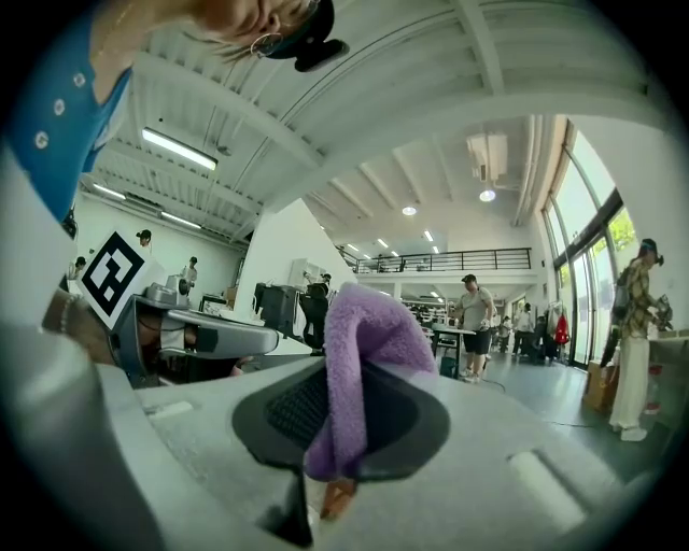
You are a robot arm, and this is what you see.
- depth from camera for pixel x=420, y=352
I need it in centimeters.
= 9.1
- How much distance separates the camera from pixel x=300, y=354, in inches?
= 45.8
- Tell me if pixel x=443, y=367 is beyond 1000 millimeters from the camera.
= yes
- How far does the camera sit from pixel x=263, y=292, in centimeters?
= 267.9
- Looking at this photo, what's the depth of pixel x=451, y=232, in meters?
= 5.414
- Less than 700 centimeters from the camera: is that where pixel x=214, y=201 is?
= yes
